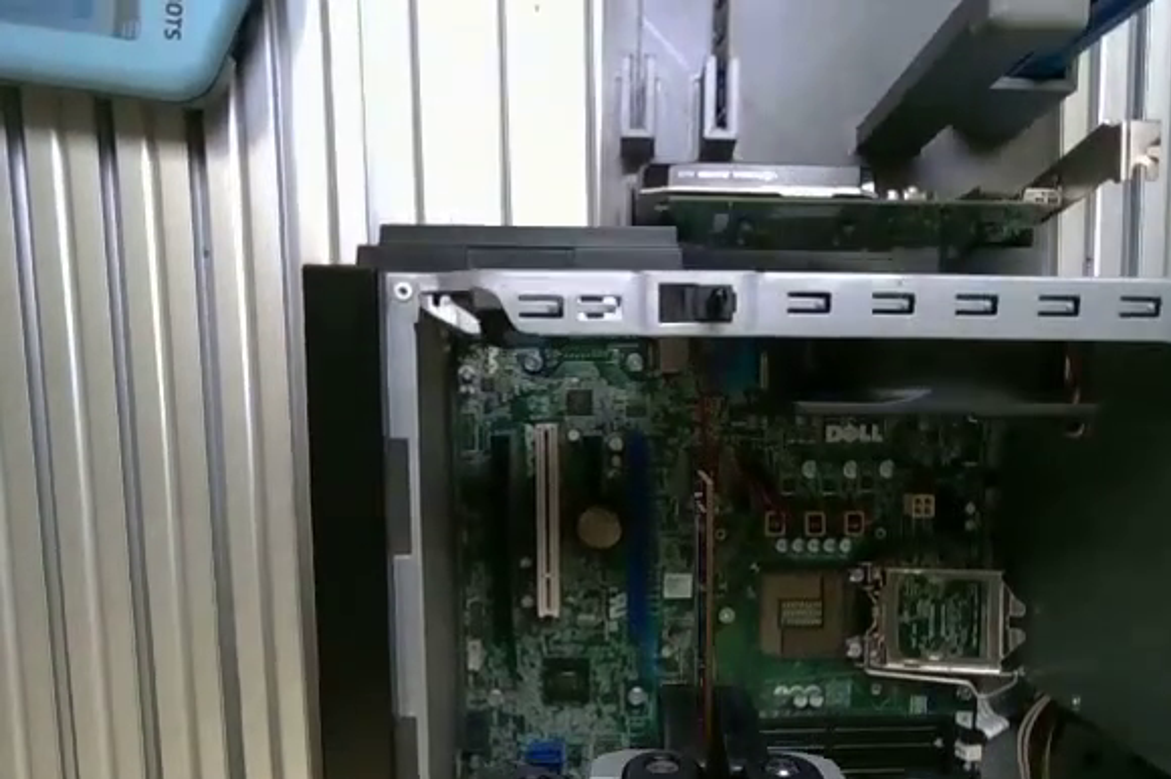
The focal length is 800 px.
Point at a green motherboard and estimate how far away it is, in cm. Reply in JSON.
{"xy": [586, 438], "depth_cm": 36.0}
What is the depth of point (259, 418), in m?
0.37
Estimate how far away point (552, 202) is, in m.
0.36
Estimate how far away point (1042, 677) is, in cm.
33.7
